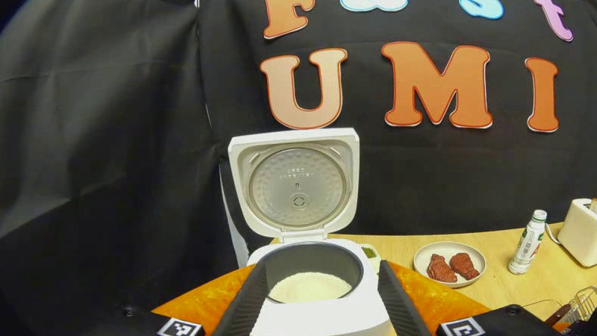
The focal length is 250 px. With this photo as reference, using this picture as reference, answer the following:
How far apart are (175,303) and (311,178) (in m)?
0.38

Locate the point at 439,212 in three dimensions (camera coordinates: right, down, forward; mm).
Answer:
(477, 171, 708)

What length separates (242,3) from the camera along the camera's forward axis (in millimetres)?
780

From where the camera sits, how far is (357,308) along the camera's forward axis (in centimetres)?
25.6

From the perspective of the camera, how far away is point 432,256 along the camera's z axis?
53.9cm

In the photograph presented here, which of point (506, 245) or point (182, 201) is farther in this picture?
point (182, 201)

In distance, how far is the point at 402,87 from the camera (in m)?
0.65

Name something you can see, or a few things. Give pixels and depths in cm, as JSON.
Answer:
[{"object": "lid", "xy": [295, 185], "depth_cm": 46.6}, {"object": "inner pot", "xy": [312, 287], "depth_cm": 46.3}, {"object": "rice cooker", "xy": [321, 317], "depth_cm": 24.9}]

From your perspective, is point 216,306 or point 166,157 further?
point 166,157

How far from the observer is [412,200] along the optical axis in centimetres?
73.3

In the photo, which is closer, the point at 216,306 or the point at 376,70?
the point at 216,306

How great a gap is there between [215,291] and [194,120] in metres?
0.95

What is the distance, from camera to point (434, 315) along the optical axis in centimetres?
7.1

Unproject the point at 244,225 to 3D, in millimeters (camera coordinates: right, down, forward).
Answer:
(-268, 311, 1123)

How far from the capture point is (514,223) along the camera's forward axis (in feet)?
1.96

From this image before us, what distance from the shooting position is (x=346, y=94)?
736mm

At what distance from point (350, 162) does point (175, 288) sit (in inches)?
33.84

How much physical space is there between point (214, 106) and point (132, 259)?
0.76 metres
